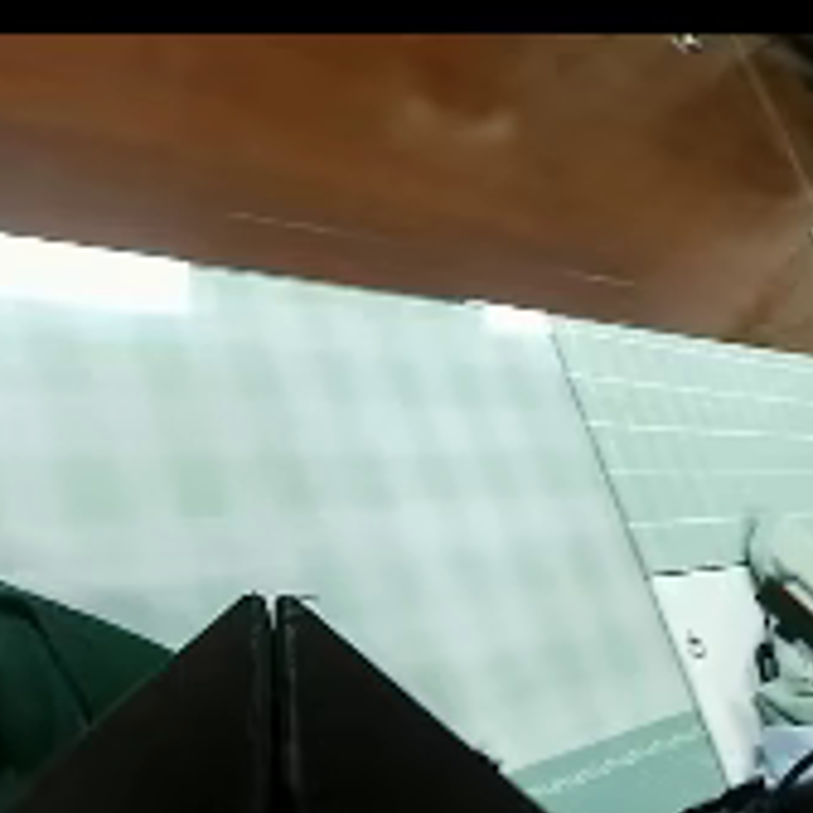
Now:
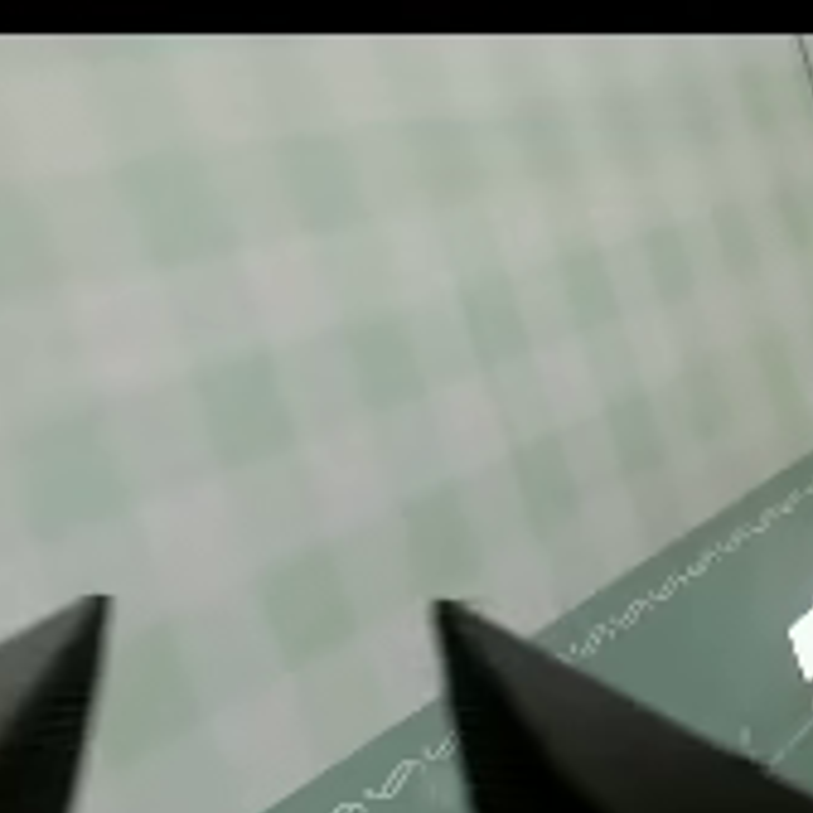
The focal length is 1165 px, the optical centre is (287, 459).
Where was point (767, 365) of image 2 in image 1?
[558, 666]
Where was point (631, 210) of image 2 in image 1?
[443, 536]
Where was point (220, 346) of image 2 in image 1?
[113, 581]
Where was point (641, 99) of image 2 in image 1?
[455, 461]
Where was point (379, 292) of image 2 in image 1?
[236, 564]
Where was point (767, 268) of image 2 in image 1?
[560, 594]
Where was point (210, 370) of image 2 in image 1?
[104, 596]
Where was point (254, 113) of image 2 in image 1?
[155, 436]
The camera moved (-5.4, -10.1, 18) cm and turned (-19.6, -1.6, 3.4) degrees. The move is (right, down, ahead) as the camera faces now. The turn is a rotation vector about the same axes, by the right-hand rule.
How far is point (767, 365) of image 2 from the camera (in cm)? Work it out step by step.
Same point in image 1: (558, 666)
Lens distortion: small
Corrected for the turn = (558, 666) rotated by (19.6, 1.6, -3.4) degrees = (593, 246)
Parallax in x = 593 − 767 = -174 px
Pixels from centre = 593 − 287 = 306 px
Depth = (focal length × move right − pixels from centre × move ahead) / parallax = (1165 × (-5.4) − 306 × 18) / (-174) = (-6291 − 5508) / (-174) = -11799 / (-174) = 67.8 cm
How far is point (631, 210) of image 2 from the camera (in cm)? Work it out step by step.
Same point in image 1: (443, 536)
Lens distortion: small
Corrected for the turn = (443, 536) rotated by (19.6, 1.6, -3.4) degrees = (475, 118)
Parallax in x = 475 − 631 = -156 px
Pixels from centre = 475 − 287 = 188 px
Depth = (focal length × move right − pixels from centre × move ahead) / parallax = (1165 × (-5.4) − 188 × 18) / (-156) = (-6291 − 3384) / (-156) = -9675 / (-156) = 62.0 cm
